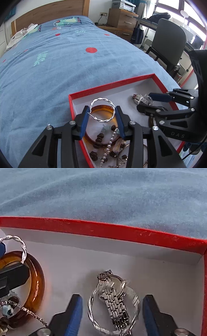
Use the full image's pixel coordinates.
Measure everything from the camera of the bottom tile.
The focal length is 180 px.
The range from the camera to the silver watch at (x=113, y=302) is 0.121 m.
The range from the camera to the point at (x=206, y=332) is 0.083 m.
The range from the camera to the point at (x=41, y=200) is 0.196 m.
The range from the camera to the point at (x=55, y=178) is 0.217 m.
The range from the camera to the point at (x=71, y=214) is 0.178 m.
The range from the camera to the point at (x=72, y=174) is 0.215 m.
